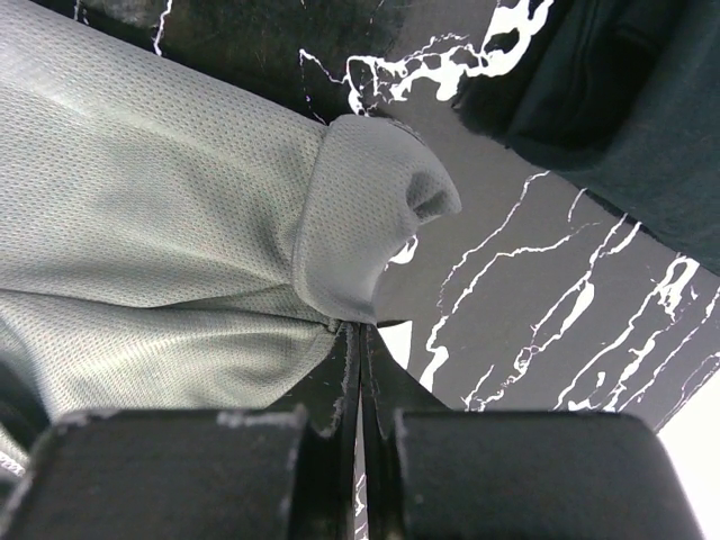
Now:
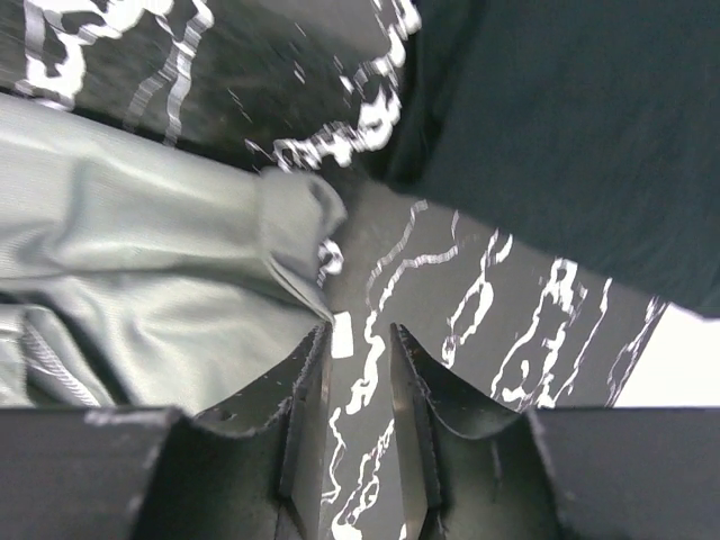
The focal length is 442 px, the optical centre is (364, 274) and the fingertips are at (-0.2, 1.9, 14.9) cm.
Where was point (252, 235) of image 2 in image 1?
[297, 229]
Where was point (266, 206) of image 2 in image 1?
[328, 178]
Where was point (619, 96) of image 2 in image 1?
out of view
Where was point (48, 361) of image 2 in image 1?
out of view
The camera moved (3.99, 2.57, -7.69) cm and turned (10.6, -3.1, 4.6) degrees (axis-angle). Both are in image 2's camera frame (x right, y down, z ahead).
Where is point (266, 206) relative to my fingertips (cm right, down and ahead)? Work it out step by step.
Match in image 1: (328, 178)
Lens distortion: small
Without the rotation = (328, 178) rotated by (-10.6, 3.1, -4.6) degrees = (348, 263)
Parallax in x = 348 - 266 = 82 px
Pixels from centre = 348 - 364 = -16 px
Depth = (focal length * move right - pixels from centre * move ahead) / parallax = (442 * 3.99 - (-16) * (-7.69)) / 82 = (1763.58 - 123.04) / 82 = 1640.54 / 82 = 20.0 cm
Right of the camera = (x - centre x) * depth / focal length = (266 - 364) * 20.0 / 442 = -4.4 cm
Down from the camera = (y - centre y) * depth / focal length = (206 - 274) * 20.0 / 442 = -3.1 cm
From the fingertips = (right, down, depth) - fingertips = (-4.4, -3.1, 20.0) - (-0.2, 1.9, 14.9) = (-4.2, -5.0, 5.1) cm
If I closed now, would that point be between the fingertips? no
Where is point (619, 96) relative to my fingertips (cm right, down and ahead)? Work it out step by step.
Match in image 1: out of view, so can't triangulate
Depth ~ 21.5 cm
Right of the camera ~ 12.6 cm
Down from the camera ~ -8.8 cm
From the fingertips = (right, down, depth) - fingertips = (12.6, -8.8, 21.5) - (-0.2, 1.9, 14.9) = (12.8, -10.7, 6.6) cm
If I closed now, would that point be between the fingertips? no
